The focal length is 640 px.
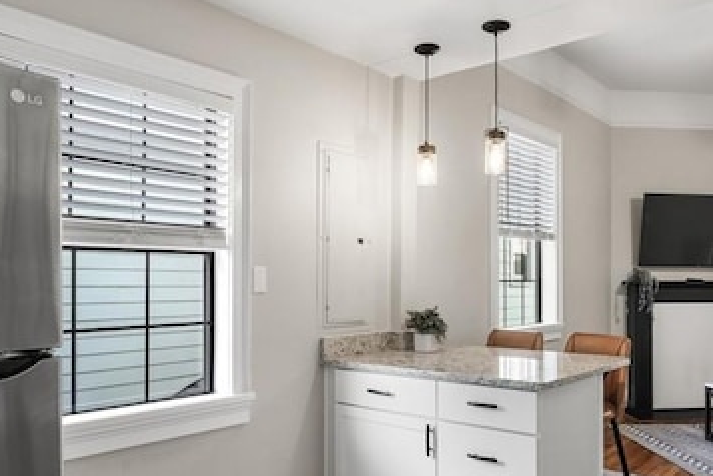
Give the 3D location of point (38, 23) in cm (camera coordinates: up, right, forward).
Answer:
(71, -105, 226)

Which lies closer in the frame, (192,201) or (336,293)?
(192,201)

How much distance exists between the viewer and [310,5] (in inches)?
110

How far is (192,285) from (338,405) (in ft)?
3.00

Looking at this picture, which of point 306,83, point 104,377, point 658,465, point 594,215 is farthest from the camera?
point 594,215

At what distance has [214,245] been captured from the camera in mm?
2725

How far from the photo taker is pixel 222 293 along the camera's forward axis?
110 inches

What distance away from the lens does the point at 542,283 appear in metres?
4.98

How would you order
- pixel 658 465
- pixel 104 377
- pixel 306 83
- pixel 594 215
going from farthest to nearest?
pixel 594 215 > pixel 658 465 > pixel 306 83 > pixel 104 377

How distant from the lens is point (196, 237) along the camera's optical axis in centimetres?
266

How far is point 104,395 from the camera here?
8.04 ft

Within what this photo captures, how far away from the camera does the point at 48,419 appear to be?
1.37 metres

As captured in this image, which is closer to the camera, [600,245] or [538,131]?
[538,131]

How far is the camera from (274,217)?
9.74ft

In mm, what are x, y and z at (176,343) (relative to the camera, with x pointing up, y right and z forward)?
(-447, -748, 2706)

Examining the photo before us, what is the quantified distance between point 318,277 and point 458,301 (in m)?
1.10

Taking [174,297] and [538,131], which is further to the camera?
[538,131]

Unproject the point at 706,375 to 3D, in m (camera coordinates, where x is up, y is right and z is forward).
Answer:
(-1.28, 3.28, 5.66)

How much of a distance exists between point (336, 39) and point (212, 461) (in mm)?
2015

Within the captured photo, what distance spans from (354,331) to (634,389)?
11.6 feet

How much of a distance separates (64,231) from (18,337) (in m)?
1.00

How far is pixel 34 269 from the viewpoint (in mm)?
1374

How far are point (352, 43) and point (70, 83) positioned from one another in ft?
4.45
